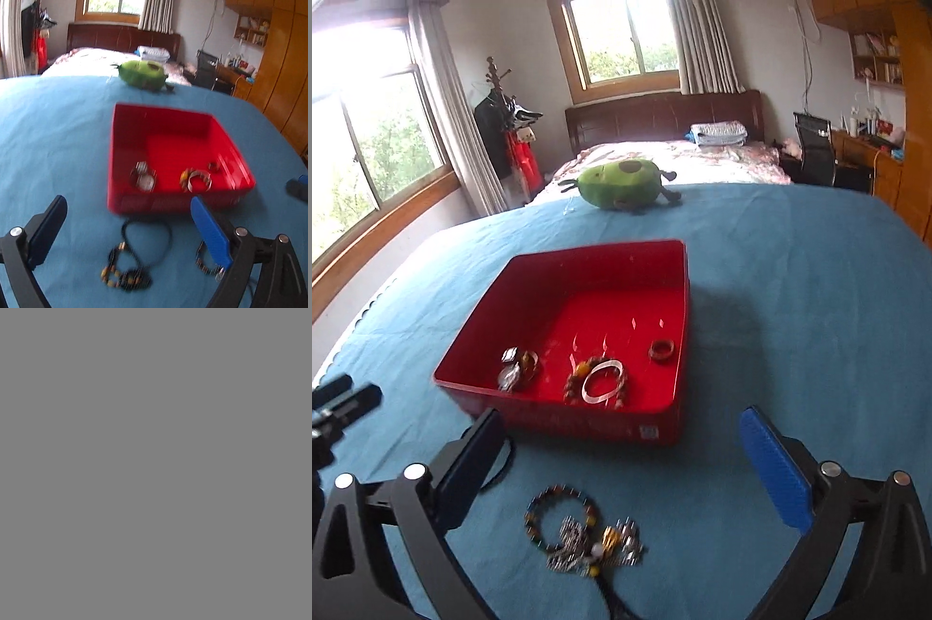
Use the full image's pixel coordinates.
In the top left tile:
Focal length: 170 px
**Question:** What is the distance between the camera and the red box at x=123, y=148? Give it in m. Number only.
**Answer:** 0.345

**Question:** Where along the depth axis is the watch at x=144, y=178, counting from the camera? Give it in m. Number only.
**Answer:** 0.277

**Question:** Given the point at x=142, y=126 and the point at x=213, y=45, return the one closer to the camera.
**Answer:** point at x=142, y=126

**Question:** What is the distance between the camera and the point at x=206, y=156? Give it in m. Number only.
**Answer:** 0.392

**Question:** Camera-to-point at x=241, y=94 range? Give it in m. Number only.
**Answer:** 2.082

**Question:** Would the point at x=250, y=95 be farther from the viewpoint than the point at x=14, y=35? Reply YES or NO.
**Answer:** YES

**Question:** What's the z-distance of the point at x=25, y=96 from the camera? Give it in m. Number only.
**Answer:** 0.433

